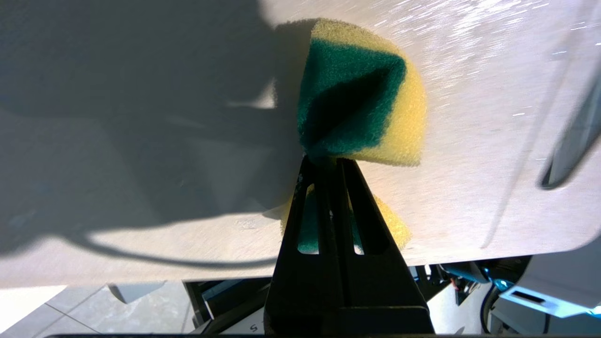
Prompt: What is the distance between the camera and the spot at column 123, row 123?
A. 134 millimeters
B. 278 millimeters
C. 580 millimeters
Response: A

Prompt: The spot at column 124, row 80: more than 300 millimeters from the lens or not?
A. Yes
B. No
Response: B

Prompt: How far into the scene is the spot at column 141, row 97, counting from the camera?
A. 1142 millimeters
B. 551 millimeters
C. 265 millimeters
D. 128 millimeters
Response: D

Prompt: Is the camera more than 200 millimeters away from the spot at column 190, row 111?
A. No
B. Yes
Response: A

Prompt: Between the spot at column 124, row 80 and the spot at column 141, row 97, how far is it, in mm? Roughly is fine.
Response: 9 millimeters

Prompt: Would the spot at column 134, row 83 be more than 200 millimeters from the camera in this shot?
A. Yes
B. No
Response: B

Prompt: How far from the spot at column 190, row 111 is the spot at column 134, row 83?
A. 24 millimeters
B. 41 millimeters
Response: A

